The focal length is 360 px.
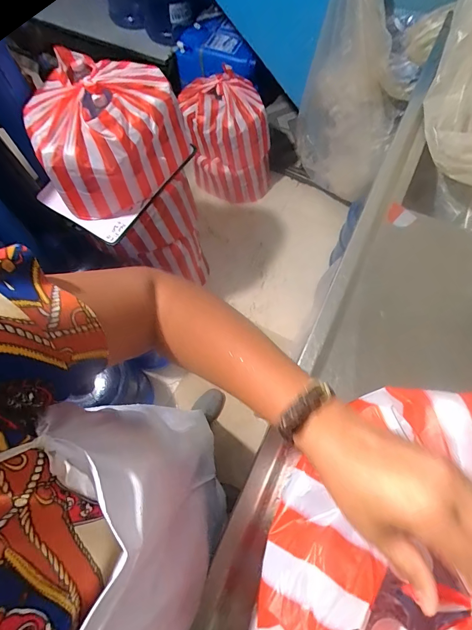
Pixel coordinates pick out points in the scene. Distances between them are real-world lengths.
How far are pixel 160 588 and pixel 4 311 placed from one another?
0.783ft

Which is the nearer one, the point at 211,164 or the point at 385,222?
the point at 385,222

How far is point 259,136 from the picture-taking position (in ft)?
4.877

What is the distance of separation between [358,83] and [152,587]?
144.1cm

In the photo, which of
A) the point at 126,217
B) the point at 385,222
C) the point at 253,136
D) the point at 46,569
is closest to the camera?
the point at 46,569

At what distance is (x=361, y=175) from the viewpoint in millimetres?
1477

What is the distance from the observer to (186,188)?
1.064 m

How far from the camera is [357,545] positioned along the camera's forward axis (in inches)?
10.38

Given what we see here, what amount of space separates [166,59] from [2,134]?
4.081 feet

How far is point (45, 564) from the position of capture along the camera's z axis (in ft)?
0.641

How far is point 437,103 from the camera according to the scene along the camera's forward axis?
71.3 centimetres

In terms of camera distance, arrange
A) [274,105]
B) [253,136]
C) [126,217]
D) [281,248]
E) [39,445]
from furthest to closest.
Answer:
[274,105], [281,248], [253,136], [126,217], [39,445]

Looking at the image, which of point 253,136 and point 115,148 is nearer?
point 115,148

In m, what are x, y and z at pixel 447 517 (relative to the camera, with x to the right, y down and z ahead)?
(0.118, 0.113, 0.200)

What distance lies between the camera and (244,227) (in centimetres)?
166.8

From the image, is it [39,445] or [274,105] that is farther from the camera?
[274,105]

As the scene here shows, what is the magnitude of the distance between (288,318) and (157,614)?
125.9 centimetres

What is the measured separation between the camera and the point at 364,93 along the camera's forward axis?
1.211 meters

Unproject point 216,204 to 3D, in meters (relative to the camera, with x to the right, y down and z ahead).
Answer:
(-0.088, -0.504, 1.634)

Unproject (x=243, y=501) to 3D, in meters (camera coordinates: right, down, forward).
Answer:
(0.010, 0.245, 0.470)

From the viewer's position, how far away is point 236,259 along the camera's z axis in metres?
1.615

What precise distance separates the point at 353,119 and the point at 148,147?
2.737 ft

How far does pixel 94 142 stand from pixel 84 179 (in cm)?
9.6
